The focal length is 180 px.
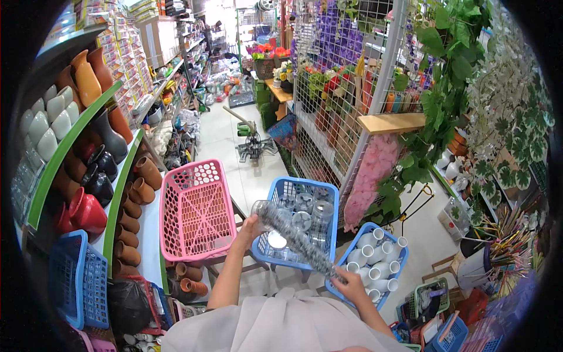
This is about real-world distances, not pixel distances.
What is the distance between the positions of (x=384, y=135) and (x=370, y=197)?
308 mm

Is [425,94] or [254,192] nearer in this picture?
[425,94]

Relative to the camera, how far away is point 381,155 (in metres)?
0.65

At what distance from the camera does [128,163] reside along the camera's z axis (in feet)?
2.11

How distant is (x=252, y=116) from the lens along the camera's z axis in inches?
105.66

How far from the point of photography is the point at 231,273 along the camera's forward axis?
412 mm

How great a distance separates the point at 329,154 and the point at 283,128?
1.805ft

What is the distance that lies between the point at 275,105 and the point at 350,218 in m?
1.70

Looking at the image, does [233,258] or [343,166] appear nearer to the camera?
[233,258]

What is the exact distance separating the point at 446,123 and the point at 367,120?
0.38 meters

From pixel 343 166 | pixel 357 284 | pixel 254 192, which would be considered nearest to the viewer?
pixel 357 284

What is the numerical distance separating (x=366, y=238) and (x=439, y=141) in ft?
1.93

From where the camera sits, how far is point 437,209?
153.0cm

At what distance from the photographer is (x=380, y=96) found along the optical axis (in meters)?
0.52

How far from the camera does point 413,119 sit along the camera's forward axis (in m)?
0.57

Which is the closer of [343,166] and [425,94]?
[425,94]

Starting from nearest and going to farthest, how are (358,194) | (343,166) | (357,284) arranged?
(357,284) < (358,194) < (343,166)

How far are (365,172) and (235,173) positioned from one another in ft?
4.90

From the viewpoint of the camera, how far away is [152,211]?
0.88 m

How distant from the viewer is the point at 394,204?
85.7cm

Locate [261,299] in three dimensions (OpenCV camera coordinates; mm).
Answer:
(-46, 244, 285)

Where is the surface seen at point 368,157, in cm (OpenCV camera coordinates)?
(34.4, -7.0, 68.9)

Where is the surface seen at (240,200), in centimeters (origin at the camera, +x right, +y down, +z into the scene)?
(-43.9, 25.2, 170.3)
